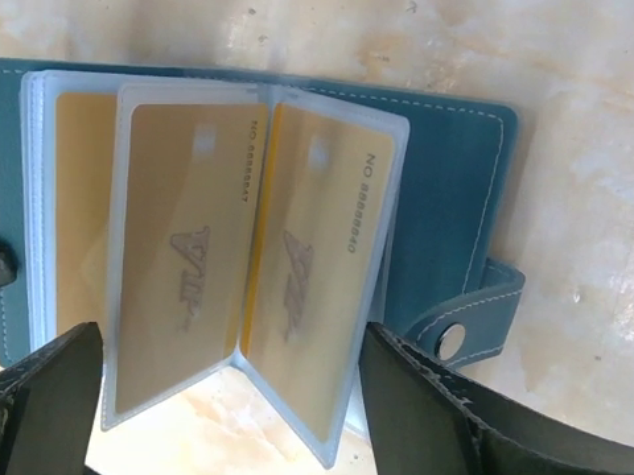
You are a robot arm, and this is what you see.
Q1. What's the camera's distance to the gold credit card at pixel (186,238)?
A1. The depth is 152 millimetres.

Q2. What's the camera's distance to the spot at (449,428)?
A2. The depth is 89 millimetres.

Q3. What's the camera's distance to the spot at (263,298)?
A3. The depth is 173 millimetres.

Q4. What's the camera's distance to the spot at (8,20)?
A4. The depth is 203 millimetres.

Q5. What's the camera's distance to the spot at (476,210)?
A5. The depth is 154 millimetres.

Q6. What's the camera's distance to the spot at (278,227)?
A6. The depth is 164 millimetres.

